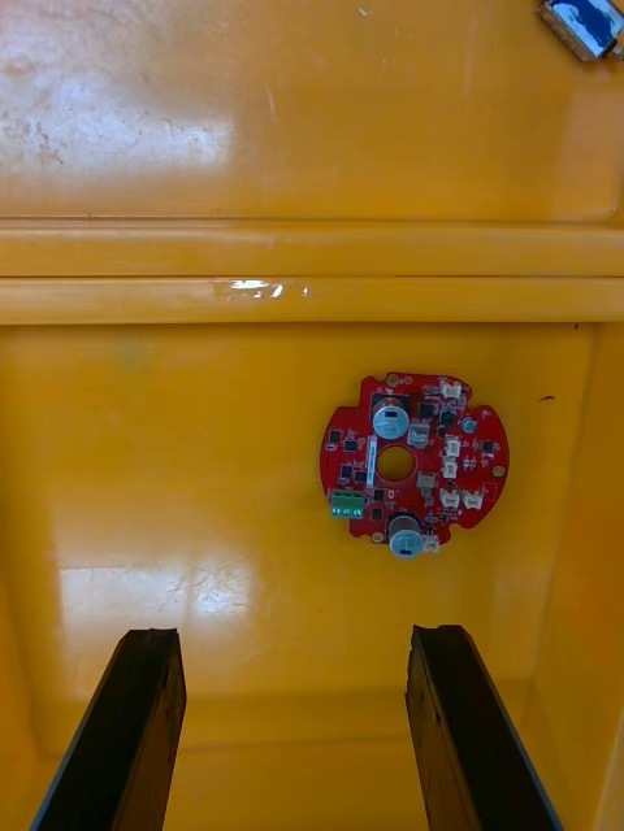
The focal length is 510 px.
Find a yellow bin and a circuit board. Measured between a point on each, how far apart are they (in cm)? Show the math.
Yellow bin: at (191, 252), depth ≈ 16.4 cm
Circuit board: at (460, 462), depth ≈ 25.0 cm
Offset across the image ≈ 13.8 cm
Depth offset = 25.0 − 16.4 = 8.6 cm
Total distance = √(offset across the image² + depth offset²) = √(13.8² + 8.6²) = 16.3 cm
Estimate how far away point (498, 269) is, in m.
0.172
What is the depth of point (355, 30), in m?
0.204
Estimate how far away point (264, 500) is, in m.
0.265
